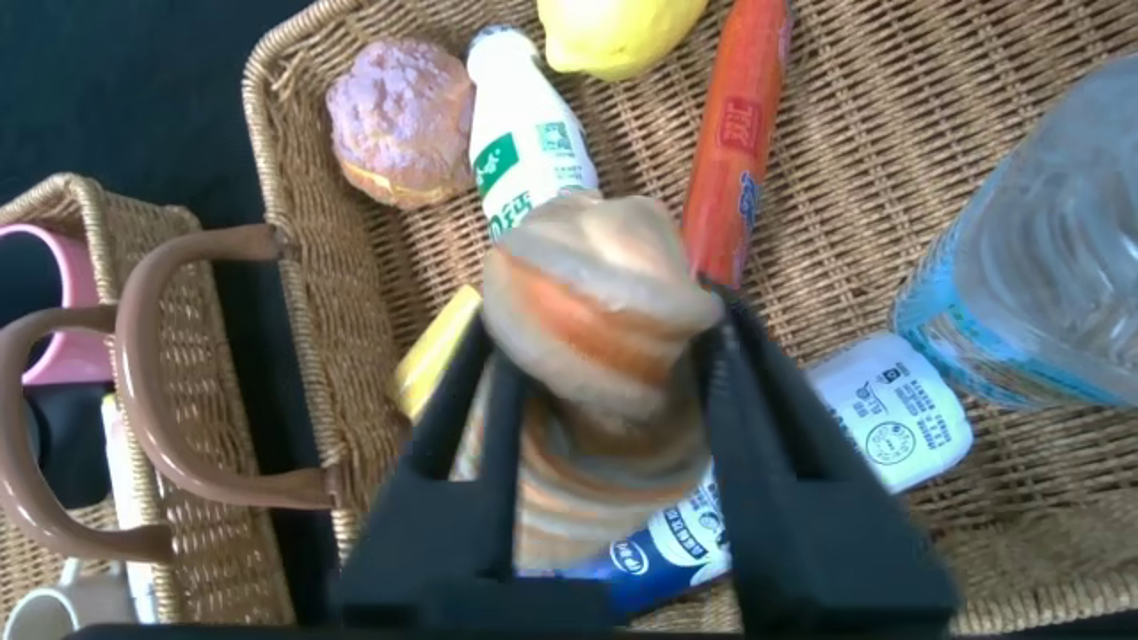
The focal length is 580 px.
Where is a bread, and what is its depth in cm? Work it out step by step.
Location: (400, 98)
Opposite edges: (400, 40), (400, 207)
Span in the image = 207 - 40 = 167 px
Real span ≈ 7.4 cm
Distance = focal length * real span / span in the image = 580 * 7.4 / 167 = 25.7 cm
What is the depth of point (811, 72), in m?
0.249
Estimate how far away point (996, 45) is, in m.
0.228
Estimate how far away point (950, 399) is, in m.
0.178
